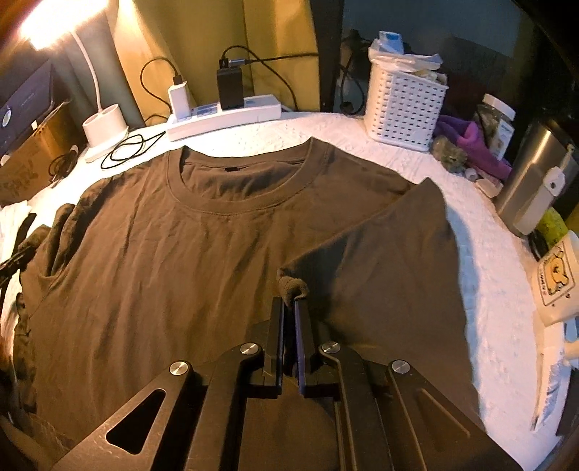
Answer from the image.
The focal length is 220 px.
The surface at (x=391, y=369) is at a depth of 6.3 cm.
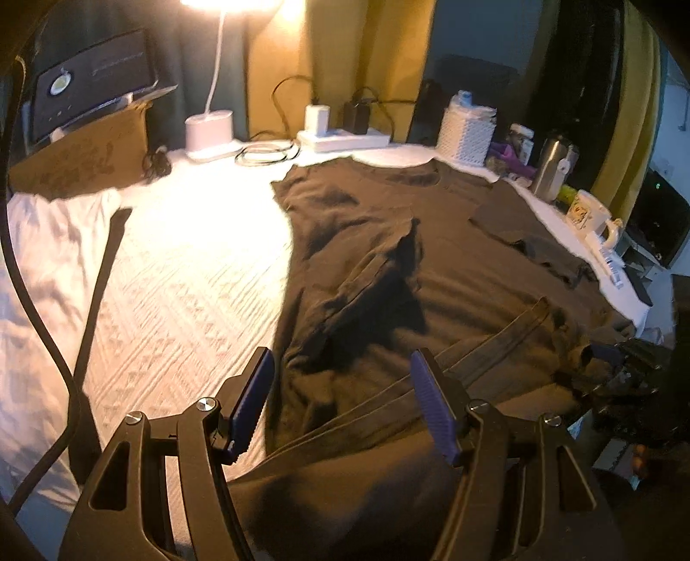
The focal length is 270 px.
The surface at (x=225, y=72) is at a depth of 31.9 cm.
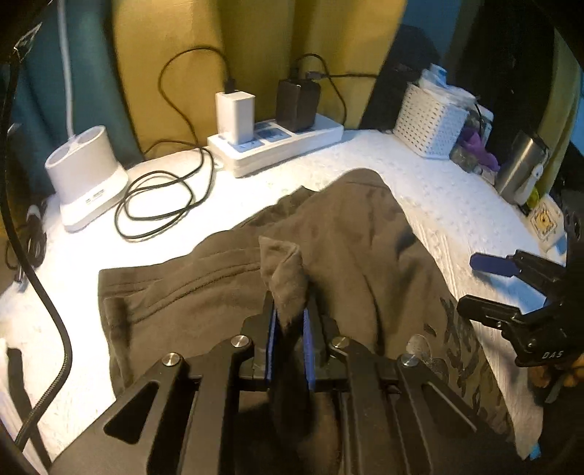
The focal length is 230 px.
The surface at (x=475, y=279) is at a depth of 18.1 cm.
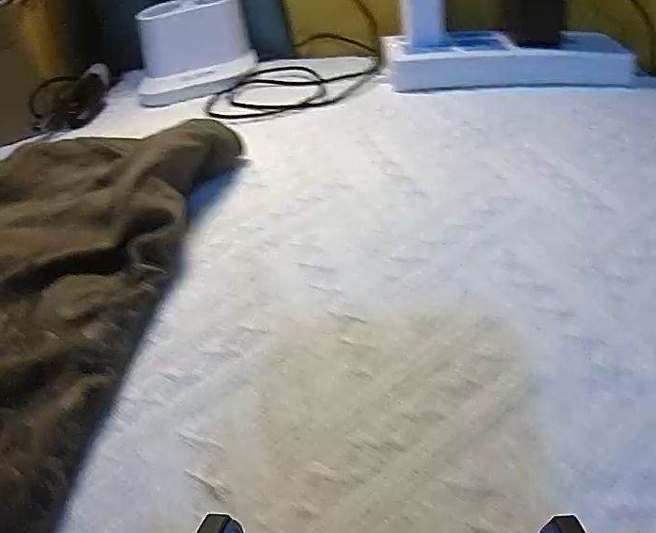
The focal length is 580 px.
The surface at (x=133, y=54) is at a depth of 54.2 cm.
